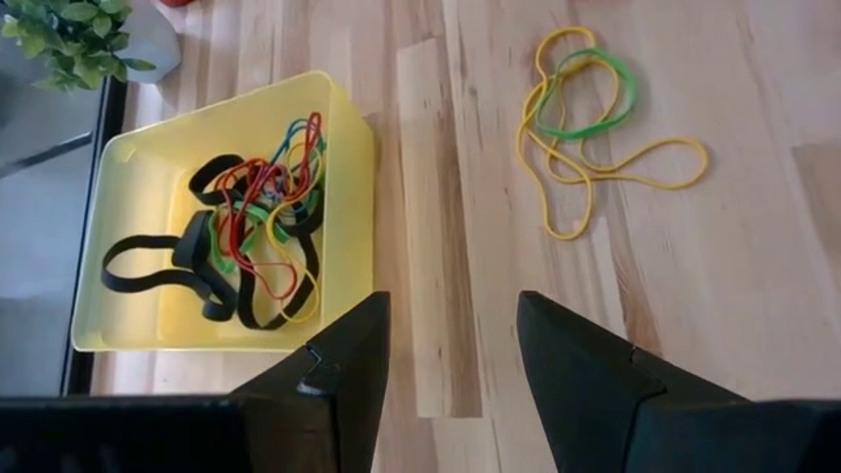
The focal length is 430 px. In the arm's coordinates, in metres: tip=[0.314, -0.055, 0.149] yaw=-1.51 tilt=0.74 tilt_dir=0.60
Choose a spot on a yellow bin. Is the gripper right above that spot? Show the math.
Yellow bin: pixel (153, 157)
Spot straight below the gripper: (558, 338)
Gap right in the picture ~ -0.351 m
Gap up in the picture ~ 0.175 m
Picture right, in the arm's axes = (cos(yaw), sin(yaw)) = (cos(-1.51), sin(-1.51)) = (0.061, -0.998)
Picture up, in the arm's axes = (-sin(yaw), cos(yaw)) = (0.998, 0.061)
Move = gap right * picture right + gap up * picture up = -0.351 * (0.061, -0.998) + 0.175 * (0.998, 0.061) = (0.153, 0.361) m
New position = tip + move = (0.314, -0.055) + (0.153, 0.361) = (0.467, 0.306) m
Distance to move = sqrt(0.153**2 + 0.361**2) = 0.392 m
Lined up (within 0.02 m)? 0.392 >= 0.02, so no
